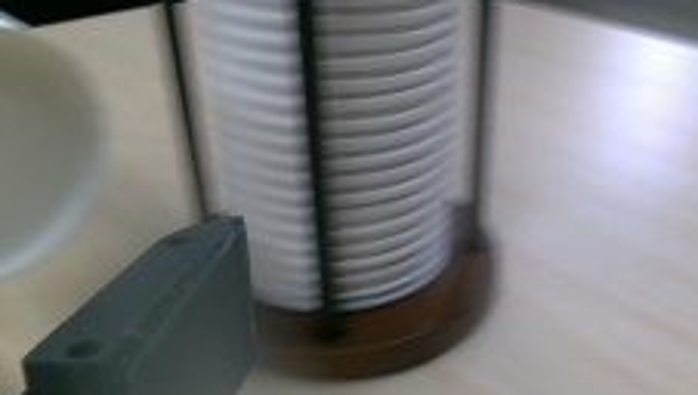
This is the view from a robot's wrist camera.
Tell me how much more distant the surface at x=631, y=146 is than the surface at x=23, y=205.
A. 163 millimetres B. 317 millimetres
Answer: A.
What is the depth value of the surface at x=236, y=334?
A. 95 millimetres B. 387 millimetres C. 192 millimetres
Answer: A.
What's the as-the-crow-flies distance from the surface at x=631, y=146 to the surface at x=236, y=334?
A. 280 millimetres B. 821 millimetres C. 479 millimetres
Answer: A.
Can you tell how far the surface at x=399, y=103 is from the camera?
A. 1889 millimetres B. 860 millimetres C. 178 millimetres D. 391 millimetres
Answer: C.
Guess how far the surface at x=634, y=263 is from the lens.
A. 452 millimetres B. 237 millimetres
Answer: B.
